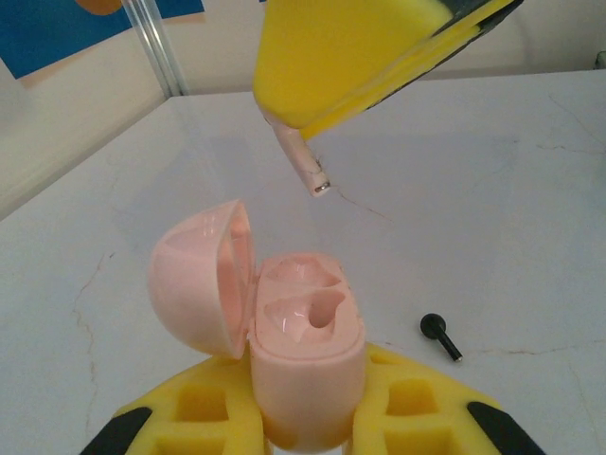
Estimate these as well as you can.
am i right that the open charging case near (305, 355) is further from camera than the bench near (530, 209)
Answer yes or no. No.
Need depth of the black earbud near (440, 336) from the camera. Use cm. 22.7 centimetres.
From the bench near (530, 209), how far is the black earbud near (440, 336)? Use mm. 154 millimetres.
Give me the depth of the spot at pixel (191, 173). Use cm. 47.1 centimetres.
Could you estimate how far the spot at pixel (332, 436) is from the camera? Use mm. 63 millimetres.
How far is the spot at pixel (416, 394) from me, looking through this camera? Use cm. 6.9 centimetres.
